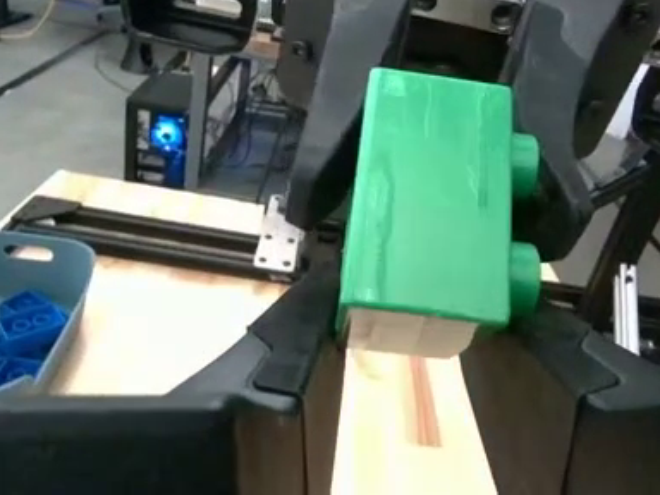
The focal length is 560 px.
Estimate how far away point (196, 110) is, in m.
2.211
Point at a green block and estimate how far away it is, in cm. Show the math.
Pixel: (437, 274)
Opposite edges: (354, 205), (509, 225)
Apparent size = sqrt((509 - 354)**2 + (225 - 205)**2) = 156 px
Physical size ~ 2.0 cm
Depth = focal length * physical size / apparent size = 560 * 2.0 / 156 = 7.2 cm
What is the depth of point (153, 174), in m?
2.372
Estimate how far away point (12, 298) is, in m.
0.560
